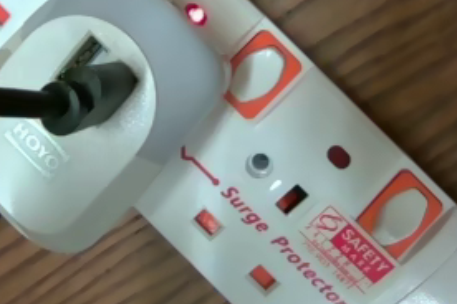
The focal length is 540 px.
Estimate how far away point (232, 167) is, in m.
0.148
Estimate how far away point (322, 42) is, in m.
0.163
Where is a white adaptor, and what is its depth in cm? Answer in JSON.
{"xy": [259, 171], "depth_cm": 14.6}
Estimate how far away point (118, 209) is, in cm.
12.4
